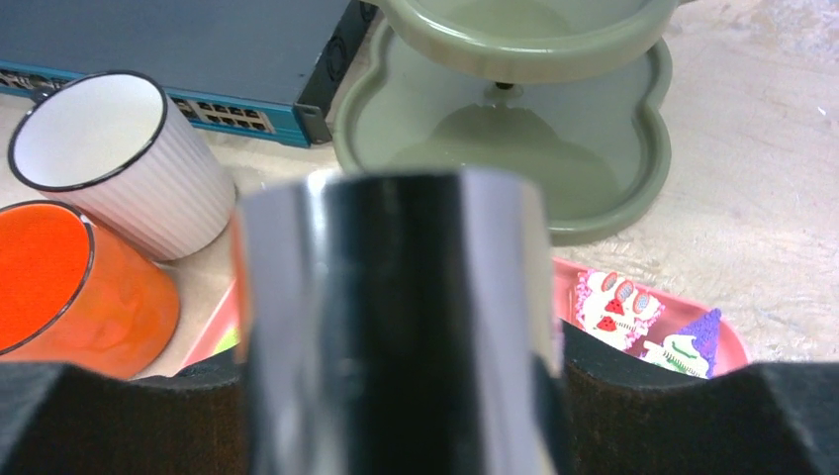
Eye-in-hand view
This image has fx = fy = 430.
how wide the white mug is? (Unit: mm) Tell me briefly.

The white mug: about 79 mm.

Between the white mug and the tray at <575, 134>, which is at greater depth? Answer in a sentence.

The tray is the more distant one.

